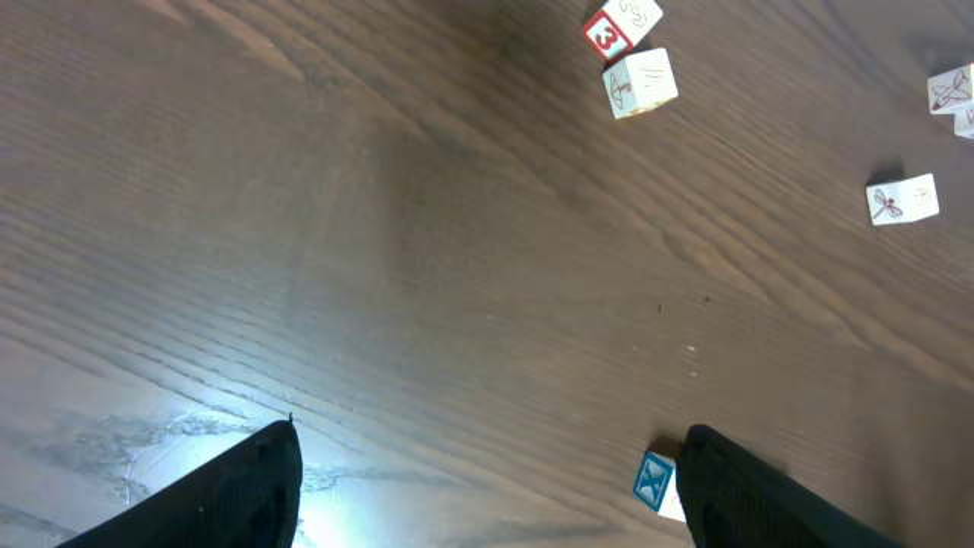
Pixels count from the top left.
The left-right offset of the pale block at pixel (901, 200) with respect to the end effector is 295 millimetres right.
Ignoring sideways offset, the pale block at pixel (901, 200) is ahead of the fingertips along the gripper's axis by 269 millimetres.
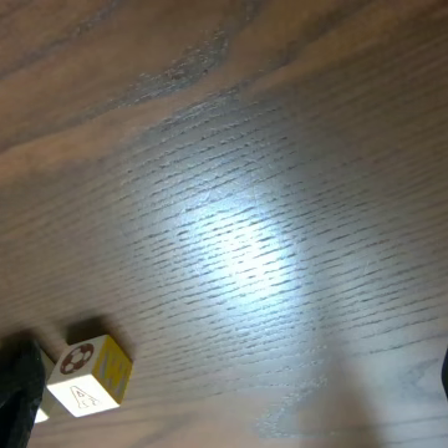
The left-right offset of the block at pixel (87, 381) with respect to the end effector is 79 millimetres left.
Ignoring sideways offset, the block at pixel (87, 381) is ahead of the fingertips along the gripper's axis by 87 millimetres.
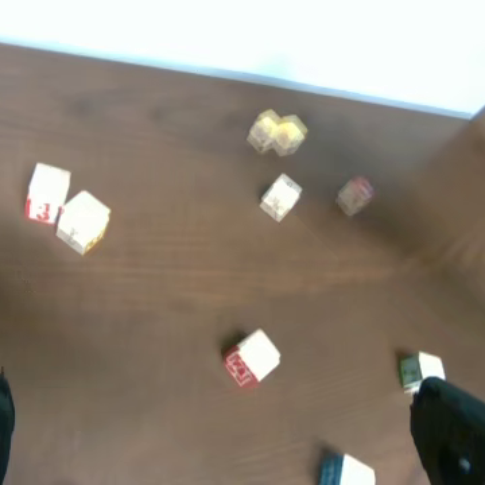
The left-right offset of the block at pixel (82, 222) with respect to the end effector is 109 millimetres left.
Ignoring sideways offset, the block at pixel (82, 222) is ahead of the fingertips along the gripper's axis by 265 millimetres.
